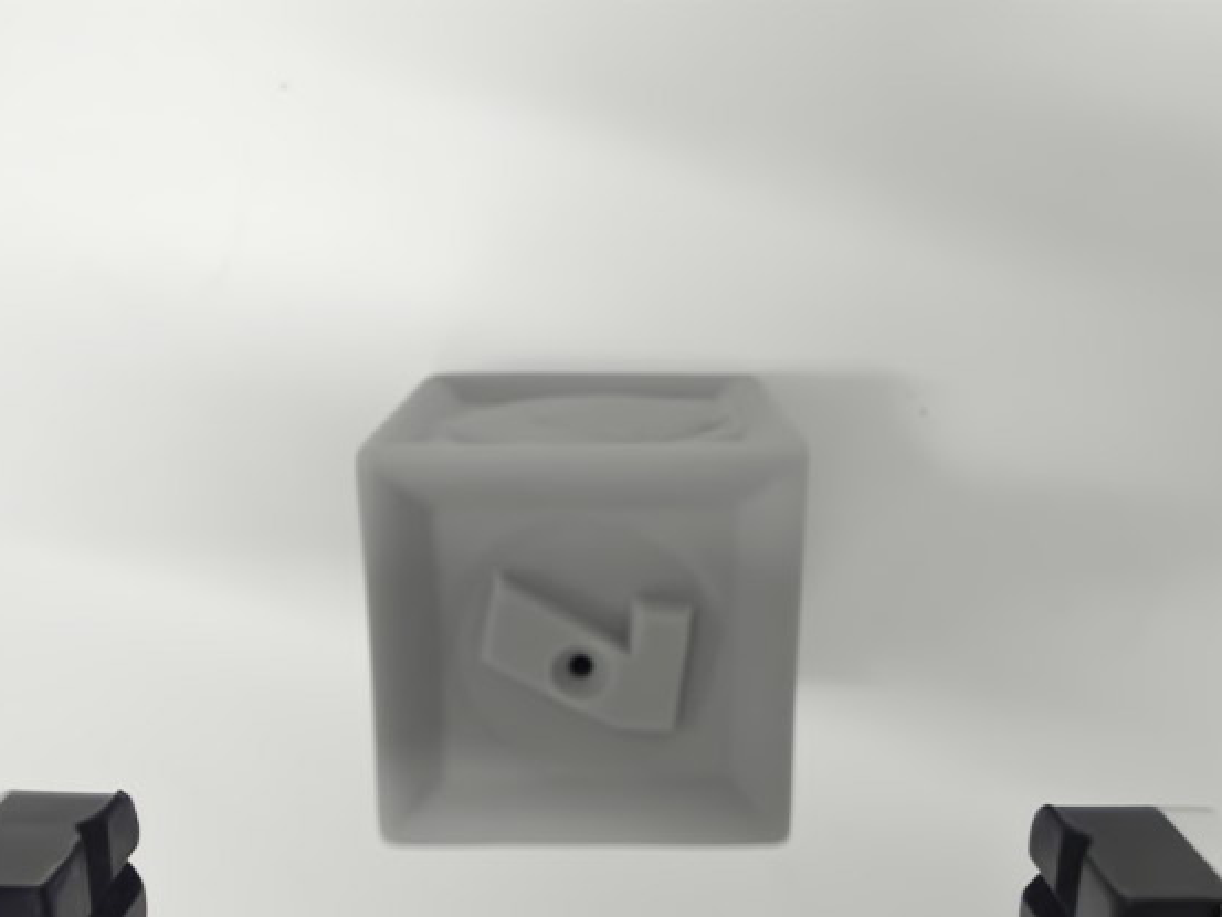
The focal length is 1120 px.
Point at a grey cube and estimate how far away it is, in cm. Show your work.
Position in the image: (584, 540)
Edge pixels: (370, 609), (796, 609)
Size in the image = 796 - 370 = 426 px
Physical size ≈ 5.4 cm
Depth = focal length · physical size / size in the image = 1120 · 5.4 / 426 = 14.2 cm
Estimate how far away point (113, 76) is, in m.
0.17
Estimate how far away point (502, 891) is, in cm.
21.3
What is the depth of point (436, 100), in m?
0.17
